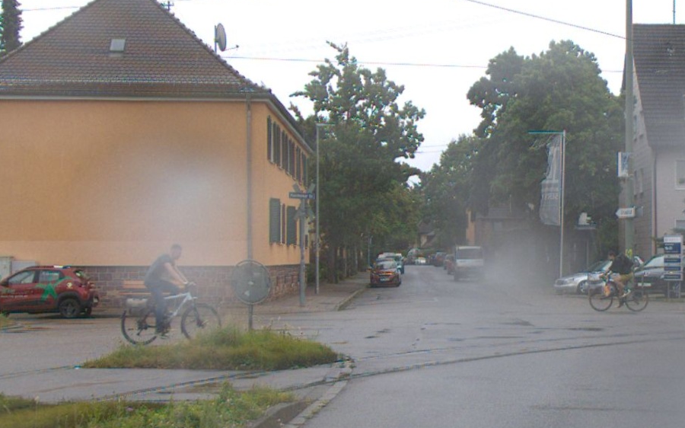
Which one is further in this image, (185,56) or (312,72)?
(312,72)

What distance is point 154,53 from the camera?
1712 inches

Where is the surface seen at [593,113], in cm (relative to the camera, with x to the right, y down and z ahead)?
(1194, -457, 5789)

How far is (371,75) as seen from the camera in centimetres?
6596

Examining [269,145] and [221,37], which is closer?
[269,145]

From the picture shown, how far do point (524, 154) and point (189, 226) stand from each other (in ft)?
71.9

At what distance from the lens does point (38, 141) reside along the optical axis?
1664 inches

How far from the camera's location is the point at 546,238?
6626 cm

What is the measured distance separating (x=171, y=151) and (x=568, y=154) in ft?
71.3

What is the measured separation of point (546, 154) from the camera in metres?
57.8

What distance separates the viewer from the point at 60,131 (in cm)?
4223

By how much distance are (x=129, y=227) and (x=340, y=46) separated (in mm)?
28360

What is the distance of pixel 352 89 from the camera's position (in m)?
68.3

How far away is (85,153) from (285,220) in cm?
870

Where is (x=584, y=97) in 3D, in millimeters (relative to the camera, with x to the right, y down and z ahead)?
(11529, -5300, 58025)

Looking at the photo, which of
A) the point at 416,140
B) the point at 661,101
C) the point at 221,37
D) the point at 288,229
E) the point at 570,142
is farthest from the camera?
the point at 416,140

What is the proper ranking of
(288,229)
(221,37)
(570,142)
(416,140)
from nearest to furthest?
(221,37)
(288,229)
(570,142)
(416,140)

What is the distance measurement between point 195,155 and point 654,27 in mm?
34279

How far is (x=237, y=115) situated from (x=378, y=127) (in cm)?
2441

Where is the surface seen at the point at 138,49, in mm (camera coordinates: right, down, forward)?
(-6929, -5374, 43635)

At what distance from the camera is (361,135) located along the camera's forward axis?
65439mm

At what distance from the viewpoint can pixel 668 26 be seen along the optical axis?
66.8 meters

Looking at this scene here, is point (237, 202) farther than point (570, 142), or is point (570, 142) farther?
point (570, 142)
